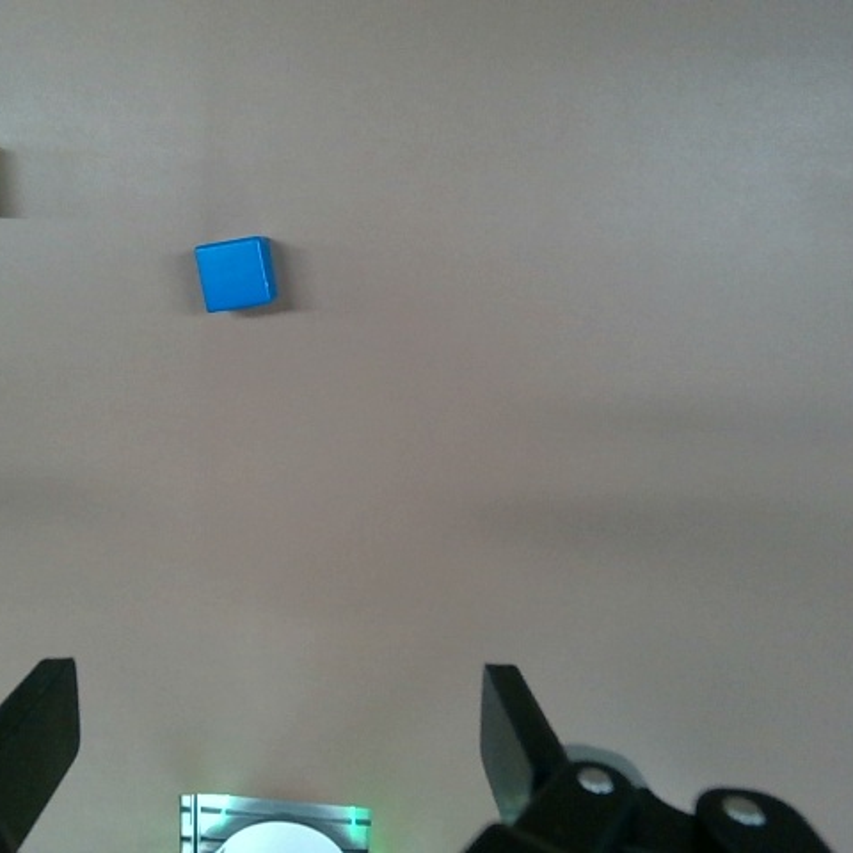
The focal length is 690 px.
| the blue block near (235, 267) - width | 2.2 inches |
| camera-to-blue block near (235, 267) distance | 20.2 inches |
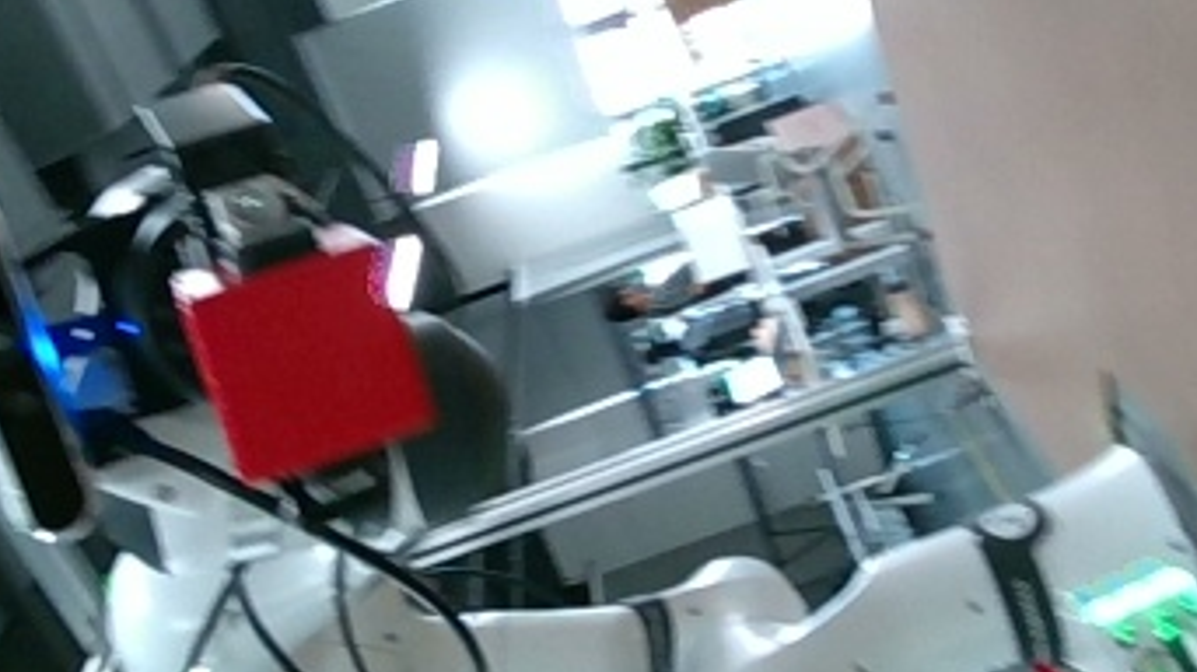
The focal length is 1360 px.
| the red block near (313, 379) - width | 1.8 inches |
| camera-to-red block near (313, 379) distance | 12.3 inches |
